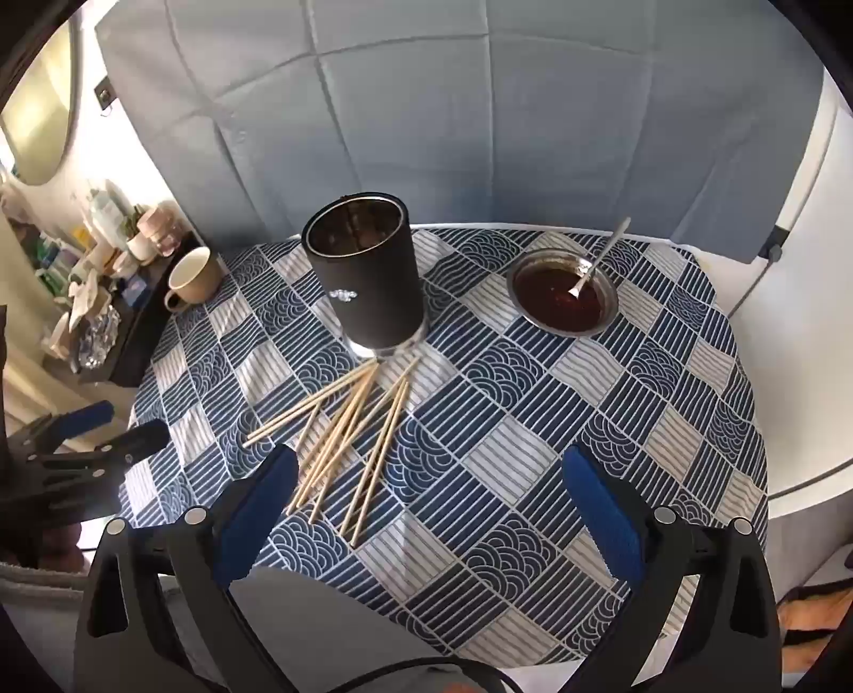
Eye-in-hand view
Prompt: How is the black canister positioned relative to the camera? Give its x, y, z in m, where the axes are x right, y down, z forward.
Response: (-0.045, -0.069, 0.299)

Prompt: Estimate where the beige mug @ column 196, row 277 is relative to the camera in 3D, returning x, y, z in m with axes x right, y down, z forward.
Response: (-0.387, -0.129, 0.445)

